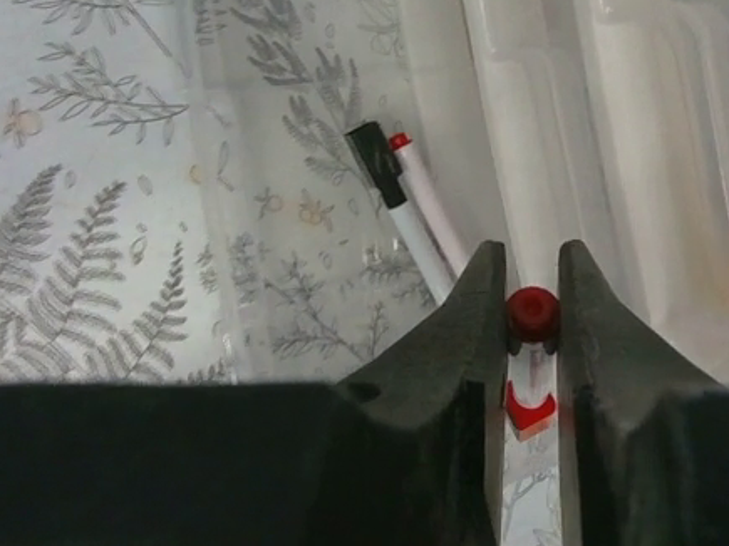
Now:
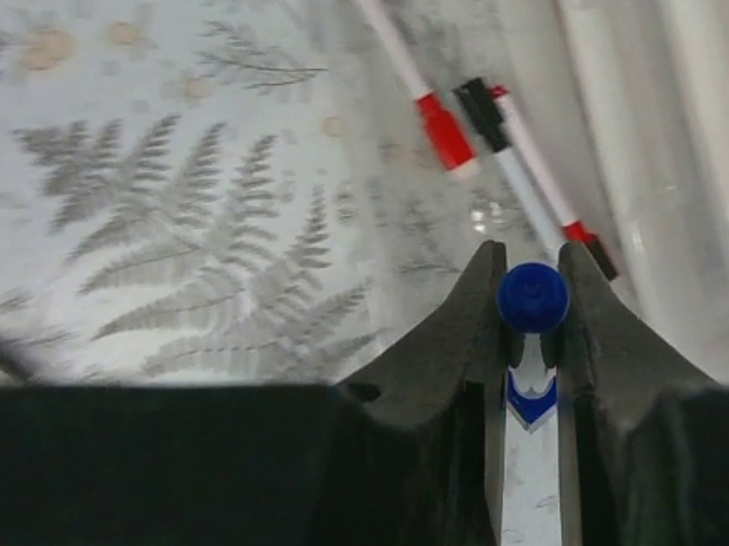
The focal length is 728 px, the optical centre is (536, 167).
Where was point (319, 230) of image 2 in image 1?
[175, 296]
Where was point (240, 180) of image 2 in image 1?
[77, 235]
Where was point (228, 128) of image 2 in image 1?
[64, 172]
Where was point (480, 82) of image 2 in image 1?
[376, 127]
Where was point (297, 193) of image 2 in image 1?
[150, 252]
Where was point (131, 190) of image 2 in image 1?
out of view
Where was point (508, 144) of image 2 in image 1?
[407, 199]
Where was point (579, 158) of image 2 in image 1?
[488, 216]
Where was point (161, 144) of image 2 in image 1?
out of view
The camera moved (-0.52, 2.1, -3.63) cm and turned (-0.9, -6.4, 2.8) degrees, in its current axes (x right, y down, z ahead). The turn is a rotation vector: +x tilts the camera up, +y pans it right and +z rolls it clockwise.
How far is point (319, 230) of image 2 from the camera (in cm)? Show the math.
Same point in image 1: (175, 296)
Lens distortion: small
With the camera's turn undone = (175, 296) rotated by (0.9, 6.4, -2.8) degrees = (278, 293)
Shift in y = 293 - 230 = 63 px
Pixels from centre = 293 - 167 = 126 px
Depth = (focal length · move down - pixels from centre · move ahead) / shift = (728 · 2.1 - 126 · (-3.63)) / 63 = (1528.8 - (-457.38)) / 63 = 1986.18 / 63 = 31.5 cm
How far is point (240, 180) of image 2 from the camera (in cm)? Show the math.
Same point in image 1: (77, 235)
Lens distortion: small
With the camera's turn undone = (77, 235) rotated by (0.9, 6.4, -2.8) degrees = (187, 239)
Shift in y = 239 - 180 = 59 px
Pixels from centre = 239 - 167 = 72 px
Depth = (focal length · move down - pixels from centre · move ahead) / shift = (728 · 2.1 - 72 · (-3.63)) / 59 = (1528.8 - (-261.36)) / 59 = 1790.16 / 59 = 30.3 cm
